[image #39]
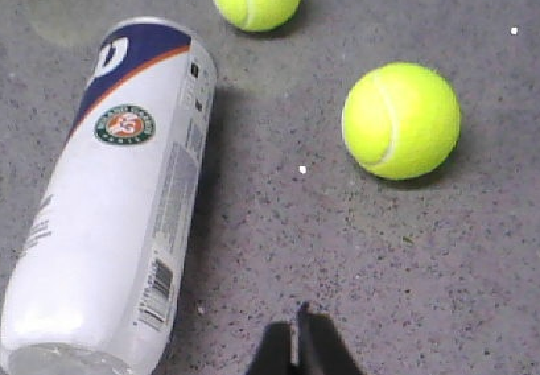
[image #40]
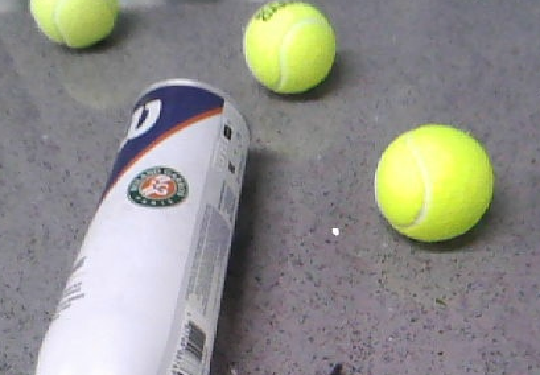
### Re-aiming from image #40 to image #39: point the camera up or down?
down

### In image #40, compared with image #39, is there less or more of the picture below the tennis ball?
less

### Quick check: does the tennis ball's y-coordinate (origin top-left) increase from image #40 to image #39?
no

